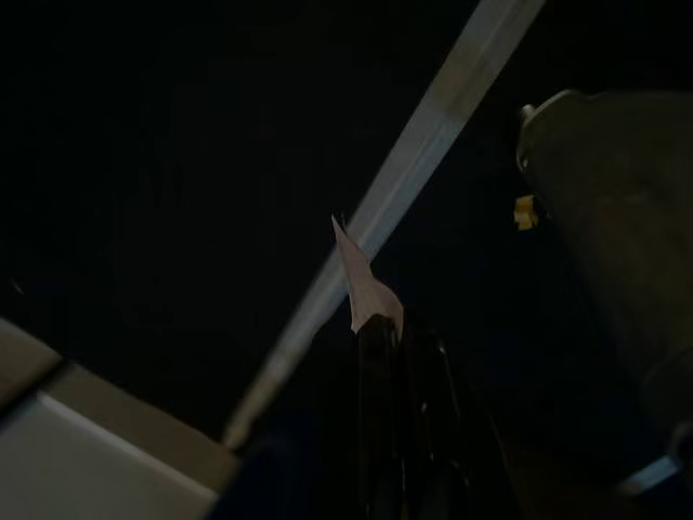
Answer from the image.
What depth does the camera see pixel (364, 388) at? Tell me briefly. -> 76 mm or so.
Quick one: depth of pixel (384, 299)? Tell me briefly. -> 112 mm from the camera.
Checking: how far is pixel (364, 388) from pixel (384, 299)? Tell me briefly. -> approx 39 mm
